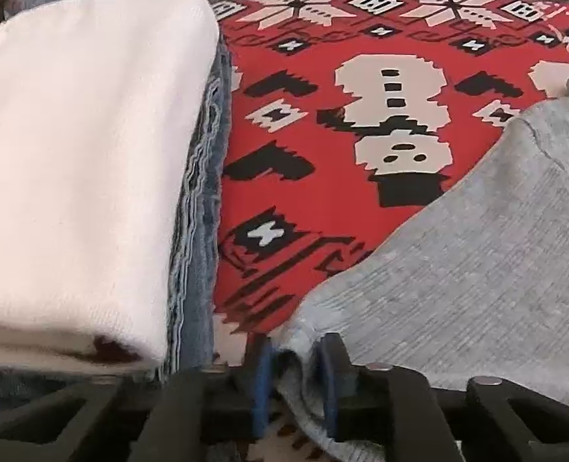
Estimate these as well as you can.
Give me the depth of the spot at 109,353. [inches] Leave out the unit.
5.3

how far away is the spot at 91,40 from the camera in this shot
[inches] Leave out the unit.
8.3

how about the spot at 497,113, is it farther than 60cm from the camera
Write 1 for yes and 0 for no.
0

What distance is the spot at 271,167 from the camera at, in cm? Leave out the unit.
24.5

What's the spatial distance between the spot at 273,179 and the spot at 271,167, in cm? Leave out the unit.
0.8

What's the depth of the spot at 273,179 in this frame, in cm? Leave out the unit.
24.0

